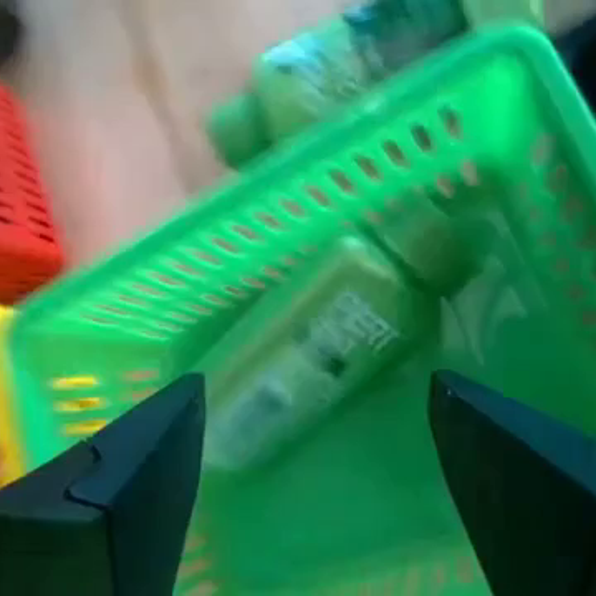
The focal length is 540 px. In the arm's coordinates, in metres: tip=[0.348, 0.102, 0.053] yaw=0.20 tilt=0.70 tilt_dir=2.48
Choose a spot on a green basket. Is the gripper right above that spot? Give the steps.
Green basket: at (580, 328)
Spot straight below the gripper: (397, 385)
Gap right in the picture ≈ 0.047 m
Gap up in the picture ≈ 0.014 m
Picture right, in the arm's axes = (cos(yaw), sin(yaw)) = (cos(0.20), sin(0.20)) = (0.980, 0.199)
Picture up, in the arm's axes = (-sin(yaw), cos(yaw)) = (-0.199, 0.980)
Move = gap right * picture right + gap up * picture up = 0.047 * (0.980, 0.199) + 0.014 * (-0.199, 0.980) = (0.043, 0.023) m
Goal = tip + move = (0.348, 0.102) + (0.043, 0.023) = (0.391, 0.125) m
Length of the move = sqrt(0.043^2 + 0.023^2) = 0.049 m
Lined up (within 0.02 m)? 0.049 >= 0.02, so no
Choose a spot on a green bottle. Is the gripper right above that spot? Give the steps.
Green bottle: at (336, 323)
Spot straight below the gripper: (397, 385)
Gap right in the picture ≈ -0.008 m
Gap up in the picture ≈ 0.016 m
Picture right, in the arm's axes = (cos(yaw), sin(yaw)) = (cos(0.20), sin(0.20)) = (0.980, 0.199)
Picture up, in the arm's axes = (-sin(yaw), cos(yaw)) = (-0.199, 0.980)
Move = gap right * picture right + gap up * picture up = -0.008 * (0.980, 0.199) + 0.016 * (-0.199, 0.980) = (-0.011, 0.014) m
Goal = tip + move = (0.348, 0.102) + (-0.011, 0.014) = (0.337, 0.116) m
Length of the move = sqrt((-0.011)^2 + 0.014^2) = 0.018 m
Lined up (within 0.02 m)? 0.018 < 0.02, so yes
